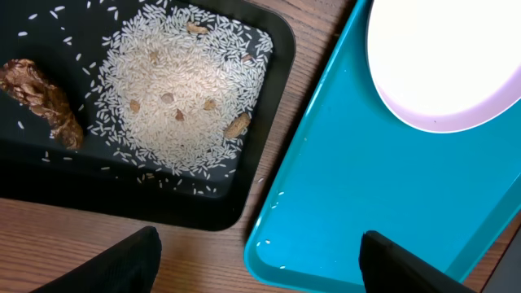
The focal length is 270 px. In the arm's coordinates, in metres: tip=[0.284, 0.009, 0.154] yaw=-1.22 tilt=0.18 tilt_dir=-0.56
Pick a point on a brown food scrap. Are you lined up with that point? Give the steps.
Brown food scrap: pixel (26, 85)
Spot straight below the gripper: (235, 126)
Gap right in the picture ≈ -0.151 m
Gap up in the picture ≈ 0.040 m
Picture right, in the arm's axes = (cos(yaw), sin(yaw)) = (cos(-1.22), sin(-1.22)) = (0.344, -0.939)
Picture up, in the arm's axes = (-sin(yaw), cos(yaw)) = (0.939, 0.344)
Move = gap right × picture right + gap up × picture up = -0.151 × (0.344, -0.939) + 0.040 × (0.939, 0.344) = (-0.014, 0.156) m
Goal = tip + move = (0.284, 0.009) + (-0.014, 0.156) = (0.270, 0.165) m
Distance to move = √((-0.014)² + 0.156²) = 0.157 m
Lined up (within 0.02 m)? 0.157 ≥ 0.02, so no
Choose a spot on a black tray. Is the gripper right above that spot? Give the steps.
Black tray: pixel (60, 183)
Spot straight below the gripper: (235, 126)
Gap right in the picture ≈ -0.157 m
Gap up in the picture ≈ -0.048 m
Picture right, in the arm's axes = (cos(yaw), sin(yaw)) = (cos(-1.22), sin(-1.22)) = (0.344, -0.939)
Picture up, in the arm's axes = (-sin(yaw), cos(yaw)) = (0.939, 0.344)
Move = gap right × picture right + gap up × picture up = -0.157 × (0.344, -0.939) + (-0.048) × (0.939, 0.344) = (-0.099, 0.131) m
Goal = tip + move = (0.284, 0.009) + (-0.099, 0.131) = (0.185, 0.140) m
Distance to move = √((-0.099)² + 0.131²) = 0.164 m
Lined up (within 0.02 m)? 0.164 ≥ 0.02, so no
